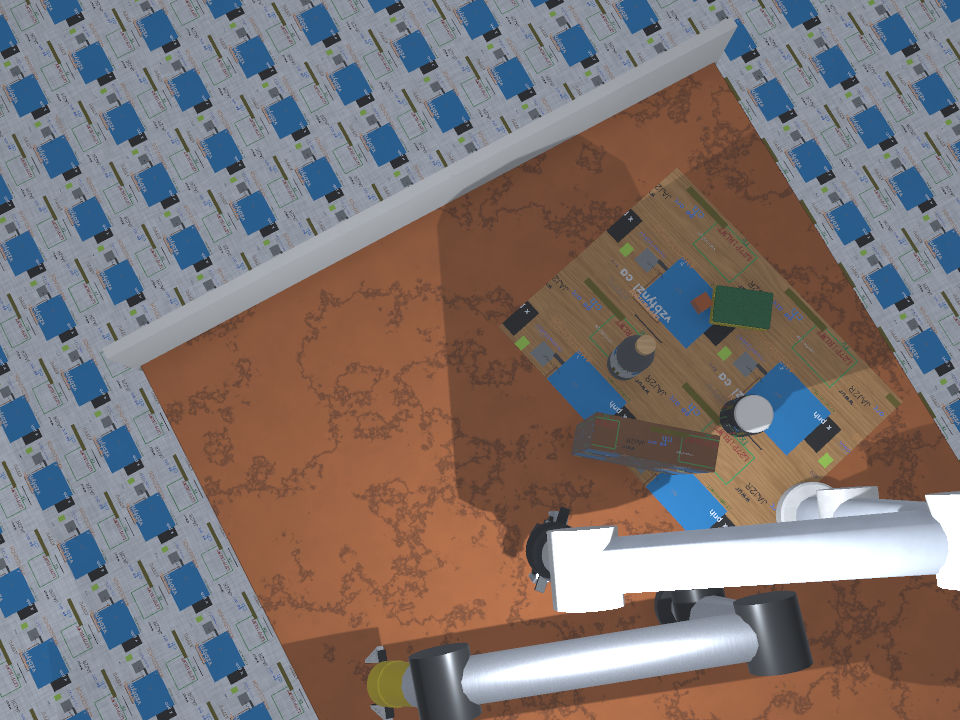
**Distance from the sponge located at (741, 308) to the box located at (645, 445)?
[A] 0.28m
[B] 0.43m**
[B]

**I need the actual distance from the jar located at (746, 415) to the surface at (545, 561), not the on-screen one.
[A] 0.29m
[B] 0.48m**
[B]

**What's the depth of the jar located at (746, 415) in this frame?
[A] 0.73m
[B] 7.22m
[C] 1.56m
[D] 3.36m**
[C]

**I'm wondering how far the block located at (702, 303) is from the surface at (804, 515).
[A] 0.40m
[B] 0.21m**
[A]

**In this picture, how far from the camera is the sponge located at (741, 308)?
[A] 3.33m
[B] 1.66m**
[B]

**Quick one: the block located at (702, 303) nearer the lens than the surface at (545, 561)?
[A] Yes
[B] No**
[B]

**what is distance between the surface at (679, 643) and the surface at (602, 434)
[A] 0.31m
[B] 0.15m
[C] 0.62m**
[A]

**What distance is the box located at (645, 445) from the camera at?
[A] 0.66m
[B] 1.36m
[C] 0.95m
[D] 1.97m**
[B]

